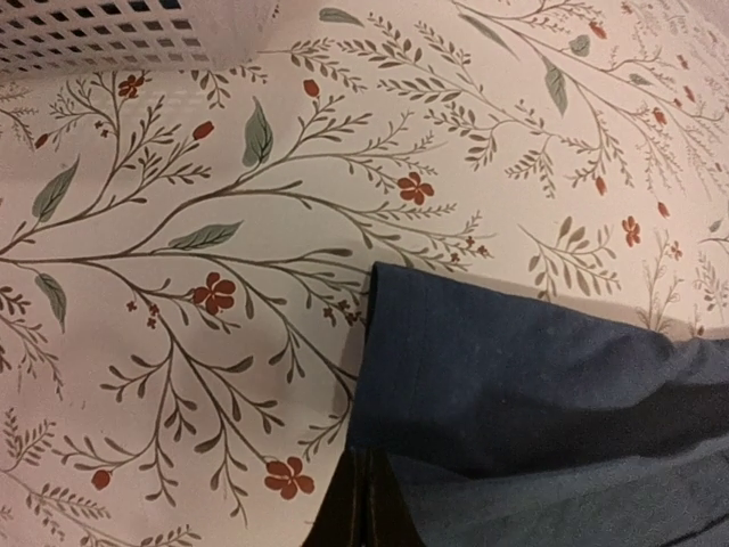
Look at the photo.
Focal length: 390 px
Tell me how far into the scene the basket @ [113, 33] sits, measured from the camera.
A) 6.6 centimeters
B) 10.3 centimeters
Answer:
B) 10.3 centimeters
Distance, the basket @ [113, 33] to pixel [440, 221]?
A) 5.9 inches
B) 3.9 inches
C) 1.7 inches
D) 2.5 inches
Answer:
A) 5.9 inches
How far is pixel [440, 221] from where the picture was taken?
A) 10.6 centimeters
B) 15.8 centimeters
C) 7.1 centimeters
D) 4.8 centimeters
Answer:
B) 15.8 centimeters
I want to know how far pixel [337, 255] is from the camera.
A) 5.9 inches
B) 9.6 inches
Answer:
A) 5.9 inches
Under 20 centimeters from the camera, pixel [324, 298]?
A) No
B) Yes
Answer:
B) Yes
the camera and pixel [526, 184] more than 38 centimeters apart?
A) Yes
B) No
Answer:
B) No
